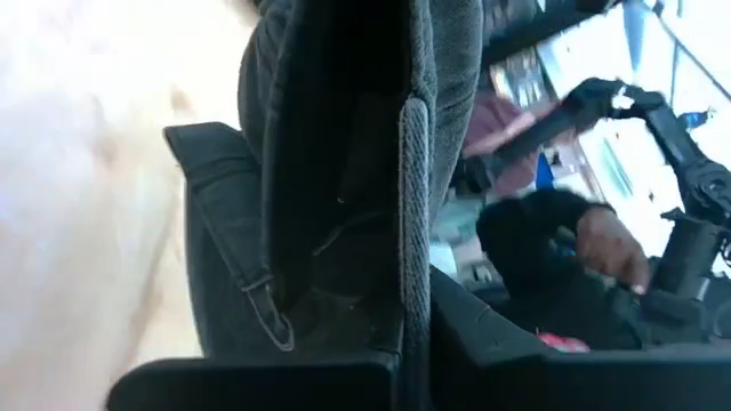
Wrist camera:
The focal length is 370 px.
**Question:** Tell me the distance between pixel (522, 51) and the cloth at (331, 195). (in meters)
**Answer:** approx. 0.532 m

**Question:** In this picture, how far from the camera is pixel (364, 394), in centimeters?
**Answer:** approx. 3.6 cm

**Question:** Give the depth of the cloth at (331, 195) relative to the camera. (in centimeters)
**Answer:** approx. 12.5 cm

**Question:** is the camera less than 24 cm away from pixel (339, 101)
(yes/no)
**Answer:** yes

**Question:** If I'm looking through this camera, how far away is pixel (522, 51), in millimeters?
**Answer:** approx. 542 mm

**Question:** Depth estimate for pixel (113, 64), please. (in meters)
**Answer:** approx. 0.266 m

